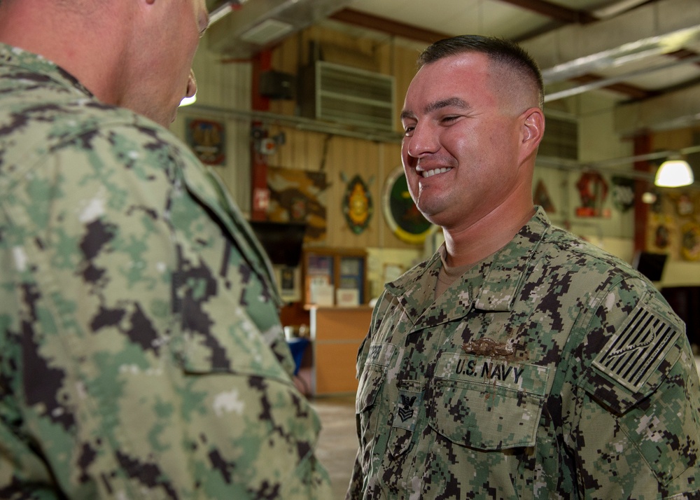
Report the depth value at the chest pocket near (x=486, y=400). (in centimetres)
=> Roughly 124.5 cm from the viewpoint.
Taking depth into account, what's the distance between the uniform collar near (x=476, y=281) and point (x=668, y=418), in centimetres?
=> Just about 29.3 cm.
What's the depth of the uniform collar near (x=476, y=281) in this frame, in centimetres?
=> Somewhere near 130.2 cm.
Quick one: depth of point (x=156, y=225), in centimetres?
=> Estimated at 101.9 cm.
